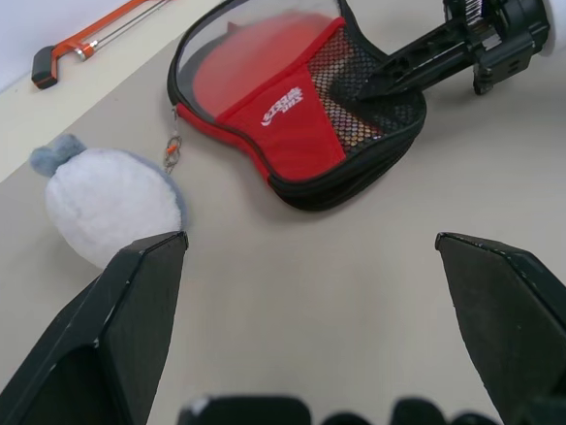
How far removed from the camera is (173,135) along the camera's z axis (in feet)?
1.23

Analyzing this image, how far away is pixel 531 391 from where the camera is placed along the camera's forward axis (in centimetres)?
6.7

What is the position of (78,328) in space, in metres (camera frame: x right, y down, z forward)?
(-0.032, 0.018, 0.060)

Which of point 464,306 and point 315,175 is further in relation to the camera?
point 315,175

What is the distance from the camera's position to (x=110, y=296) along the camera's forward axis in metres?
0.07

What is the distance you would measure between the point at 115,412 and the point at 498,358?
0.07 metres

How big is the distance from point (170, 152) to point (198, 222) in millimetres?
98

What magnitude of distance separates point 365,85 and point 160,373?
25.4 cm

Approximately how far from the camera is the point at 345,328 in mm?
213

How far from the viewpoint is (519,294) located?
0.07 metres

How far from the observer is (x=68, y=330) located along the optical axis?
0.198ft

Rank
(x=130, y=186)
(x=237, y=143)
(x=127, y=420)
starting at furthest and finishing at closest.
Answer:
(x=237, y=143), (x=130, y=186), (x=127, y=420)

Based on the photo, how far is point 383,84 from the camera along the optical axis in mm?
272

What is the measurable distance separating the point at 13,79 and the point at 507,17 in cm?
65.8

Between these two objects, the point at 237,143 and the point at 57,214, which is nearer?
the point at 57,214

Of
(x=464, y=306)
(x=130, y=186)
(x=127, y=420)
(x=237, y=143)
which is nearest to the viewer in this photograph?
(x=127, y=420)

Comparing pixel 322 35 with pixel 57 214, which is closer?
pixel 57 214

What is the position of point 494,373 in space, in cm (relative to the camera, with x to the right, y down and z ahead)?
(4.3, 3.3, 7.8)

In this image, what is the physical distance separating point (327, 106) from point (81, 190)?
18.2 cm

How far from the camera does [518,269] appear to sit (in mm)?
72

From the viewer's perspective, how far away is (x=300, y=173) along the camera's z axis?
0.27 m

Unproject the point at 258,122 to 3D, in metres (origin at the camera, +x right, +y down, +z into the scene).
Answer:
(-0.020, -0.074, 0.315)

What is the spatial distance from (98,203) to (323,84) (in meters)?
0.19
